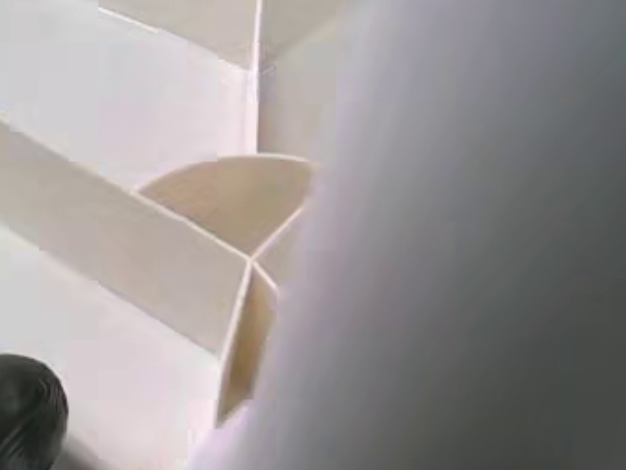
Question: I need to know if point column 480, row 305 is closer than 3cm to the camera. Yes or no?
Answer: No.

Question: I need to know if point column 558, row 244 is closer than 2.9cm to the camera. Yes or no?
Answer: No.

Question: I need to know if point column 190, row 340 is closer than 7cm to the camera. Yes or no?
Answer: No.

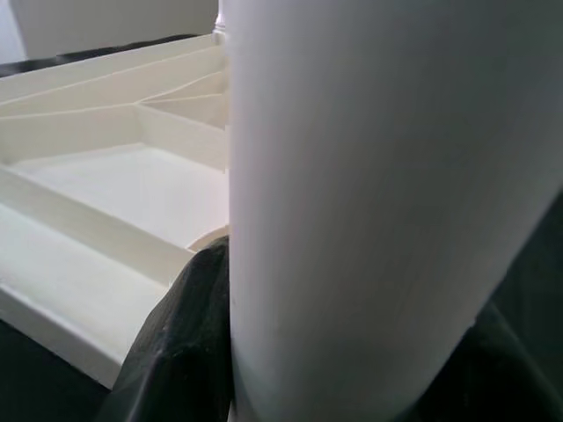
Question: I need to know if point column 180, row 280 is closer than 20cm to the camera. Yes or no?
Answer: Yes.

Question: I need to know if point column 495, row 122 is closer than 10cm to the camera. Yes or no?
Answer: Yes.

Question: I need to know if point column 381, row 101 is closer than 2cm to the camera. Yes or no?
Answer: No.

